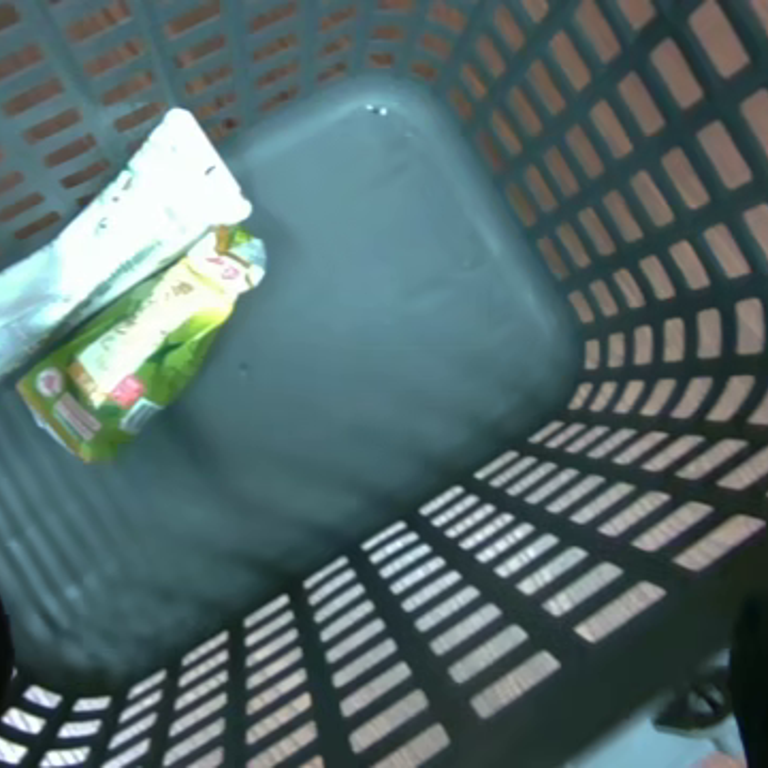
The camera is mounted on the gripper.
Determine the vector, in meters, from the camera's origin to the packet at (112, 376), with components along x right, y down, z forward.
(-0.118, -0.004, 0.332)

